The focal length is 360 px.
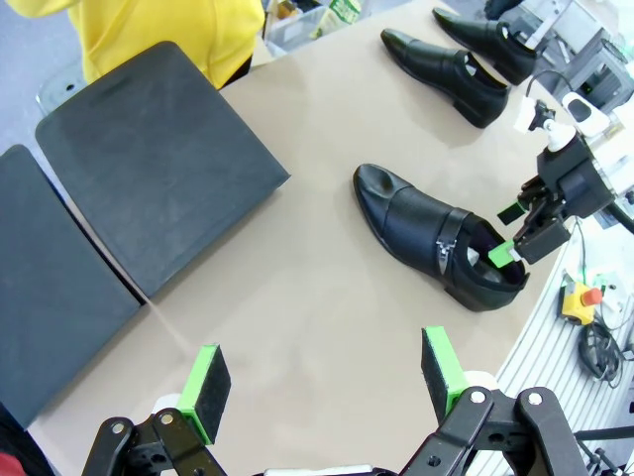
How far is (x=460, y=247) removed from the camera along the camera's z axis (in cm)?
41.7

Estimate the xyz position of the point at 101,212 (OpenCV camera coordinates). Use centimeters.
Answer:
(-23.1, -3.2, 33.4)

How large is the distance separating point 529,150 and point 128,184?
0.71 metres

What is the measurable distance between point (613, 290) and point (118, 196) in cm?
102.8

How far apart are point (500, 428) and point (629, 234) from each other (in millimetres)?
846

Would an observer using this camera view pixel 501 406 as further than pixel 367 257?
No

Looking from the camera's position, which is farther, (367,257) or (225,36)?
(225,36)

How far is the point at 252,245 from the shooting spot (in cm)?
44.7

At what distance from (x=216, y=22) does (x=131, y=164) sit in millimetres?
308

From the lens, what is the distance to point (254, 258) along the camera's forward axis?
1.453ft

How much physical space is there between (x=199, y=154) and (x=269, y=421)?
31.8cm

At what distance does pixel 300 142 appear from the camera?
514 mm

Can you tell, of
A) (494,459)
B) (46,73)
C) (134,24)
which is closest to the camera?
(134,24)

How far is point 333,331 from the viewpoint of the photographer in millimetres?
432

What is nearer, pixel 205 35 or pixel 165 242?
pixel 165 242

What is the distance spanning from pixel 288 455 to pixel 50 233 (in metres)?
0.36

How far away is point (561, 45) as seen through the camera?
2.13 meters

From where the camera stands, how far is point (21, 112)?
1293 millimetres

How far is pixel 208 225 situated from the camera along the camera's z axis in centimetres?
37.7

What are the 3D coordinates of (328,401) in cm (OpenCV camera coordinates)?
(1.1, 18.8, 40.1)

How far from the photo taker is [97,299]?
1.049ft

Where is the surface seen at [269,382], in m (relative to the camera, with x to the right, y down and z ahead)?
(-0.057, 0.162, 0.396)

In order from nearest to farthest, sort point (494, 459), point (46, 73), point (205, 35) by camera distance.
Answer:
1. point (205, 35)
2. point (494, 459)
3. point (46, 73)
